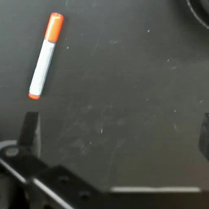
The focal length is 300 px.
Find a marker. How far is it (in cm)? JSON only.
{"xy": [45, 55], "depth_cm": 42.3}
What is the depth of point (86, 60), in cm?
44.9
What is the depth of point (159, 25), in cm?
43.8
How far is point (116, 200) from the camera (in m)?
0.08
